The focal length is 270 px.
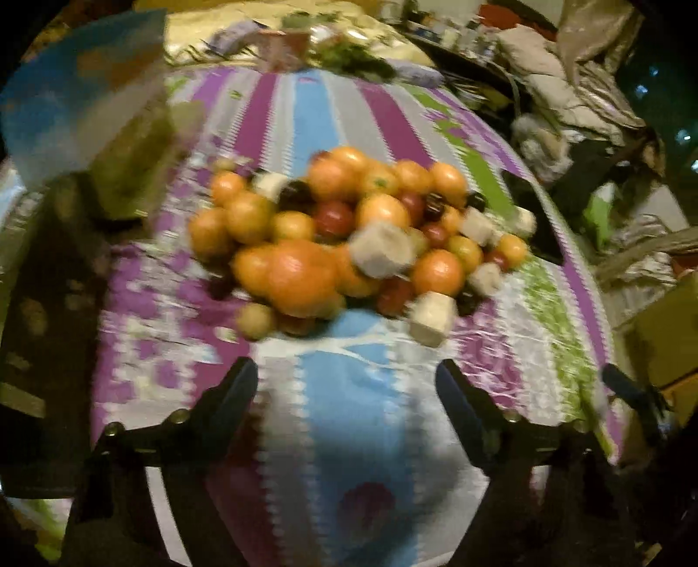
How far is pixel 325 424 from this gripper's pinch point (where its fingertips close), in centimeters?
4.6

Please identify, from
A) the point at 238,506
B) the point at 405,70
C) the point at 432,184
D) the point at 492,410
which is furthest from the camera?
the point at 405,70

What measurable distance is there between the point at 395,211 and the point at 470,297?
9.3 cm

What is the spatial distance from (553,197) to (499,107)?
0.579 metres

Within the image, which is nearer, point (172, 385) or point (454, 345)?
point (172, 385)

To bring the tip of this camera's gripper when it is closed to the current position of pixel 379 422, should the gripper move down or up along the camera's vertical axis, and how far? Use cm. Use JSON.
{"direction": "down", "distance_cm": 4.6}

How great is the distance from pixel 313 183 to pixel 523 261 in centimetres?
21.6

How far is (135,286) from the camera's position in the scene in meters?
0.156

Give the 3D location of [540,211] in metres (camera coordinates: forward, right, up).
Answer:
(0.310, 0.283, 0.117)

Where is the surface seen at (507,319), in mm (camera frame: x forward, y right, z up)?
(214, 145, -26)

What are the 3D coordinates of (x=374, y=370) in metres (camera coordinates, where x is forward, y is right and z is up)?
(0.166, 0.017, -0.051)

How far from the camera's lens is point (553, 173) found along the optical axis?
0.845 meters

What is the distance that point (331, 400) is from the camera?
0.498 ft

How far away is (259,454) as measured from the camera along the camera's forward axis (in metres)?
0.123

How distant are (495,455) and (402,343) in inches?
4.92

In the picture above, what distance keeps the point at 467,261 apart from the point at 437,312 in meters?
0.064

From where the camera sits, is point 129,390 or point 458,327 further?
point 458,327

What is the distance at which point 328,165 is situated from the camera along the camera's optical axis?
18.7 centimetres

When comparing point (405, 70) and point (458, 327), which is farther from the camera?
point (405, 70)

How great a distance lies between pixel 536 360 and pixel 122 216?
0.368m

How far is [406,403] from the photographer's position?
0.516 feet

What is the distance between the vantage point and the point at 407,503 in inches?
4.87

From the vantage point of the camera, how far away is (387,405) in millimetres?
155

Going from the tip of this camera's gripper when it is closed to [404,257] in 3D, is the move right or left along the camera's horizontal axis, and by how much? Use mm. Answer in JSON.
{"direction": "right", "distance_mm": 33}

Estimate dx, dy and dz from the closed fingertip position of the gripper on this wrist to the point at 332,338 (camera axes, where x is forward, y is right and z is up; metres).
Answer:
(0.047, -0.011, 0.003)

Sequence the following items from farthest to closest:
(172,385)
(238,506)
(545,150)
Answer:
1. (545,150)
2. (172,385)
3. (238,506)

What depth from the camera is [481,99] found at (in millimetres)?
925
